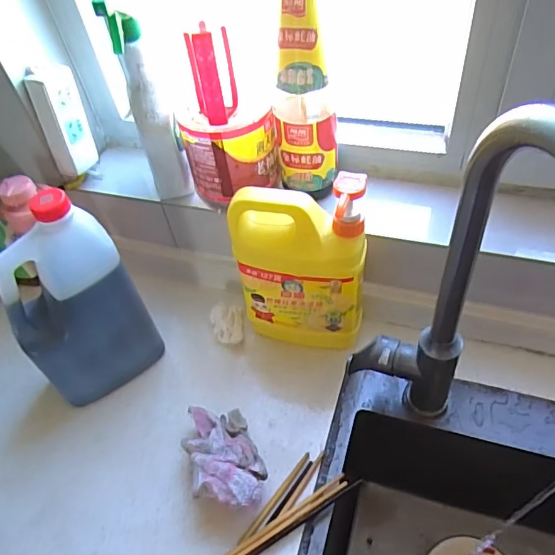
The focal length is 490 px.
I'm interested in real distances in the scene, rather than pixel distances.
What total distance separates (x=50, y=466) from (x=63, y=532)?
0.077 meters

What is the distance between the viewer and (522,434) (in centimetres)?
54.1

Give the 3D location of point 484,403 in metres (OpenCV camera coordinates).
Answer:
(0.242, 0.147, 0.570)

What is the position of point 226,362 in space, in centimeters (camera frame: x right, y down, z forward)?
(-6.5, 11.0, 63.4)

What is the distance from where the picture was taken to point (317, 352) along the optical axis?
62.8 cm

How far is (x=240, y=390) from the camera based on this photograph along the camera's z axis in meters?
0.606

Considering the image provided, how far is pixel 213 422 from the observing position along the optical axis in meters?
0.529

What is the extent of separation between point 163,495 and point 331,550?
25.8cm

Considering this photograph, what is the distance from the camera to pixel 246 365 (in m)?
0.630

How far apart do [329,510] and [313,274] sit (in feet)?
0.807

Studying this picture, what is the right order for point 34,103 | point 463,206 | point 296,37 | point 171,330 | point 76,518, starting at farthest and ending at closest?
point 171,330
point 34,103
point 76,518
point 296,37
point 463,206

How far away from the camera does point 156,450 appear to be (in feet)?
1.855

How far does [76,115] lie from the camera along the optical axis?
63.1 cm

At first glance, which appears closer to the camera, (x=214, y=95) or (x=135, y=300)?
(x=214, y=95)

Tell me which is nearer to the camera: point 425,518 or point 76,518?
point 76,518

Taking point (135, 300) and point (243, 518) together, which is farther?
point (135, 300)

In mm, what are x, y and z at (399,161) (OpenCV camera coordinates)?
(153, -146, 614)

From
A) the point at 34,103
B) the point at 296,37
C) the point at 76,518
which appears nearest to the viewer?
the point at 296,37

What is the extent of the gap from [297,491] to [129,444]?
20.4 cm

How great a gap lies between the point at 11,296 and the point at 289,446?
335 millimetres

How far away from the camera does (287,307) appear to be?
573 mm

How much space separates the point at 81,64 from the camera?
64.8cm

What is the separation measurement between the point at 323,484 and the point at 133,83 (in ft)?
1.607
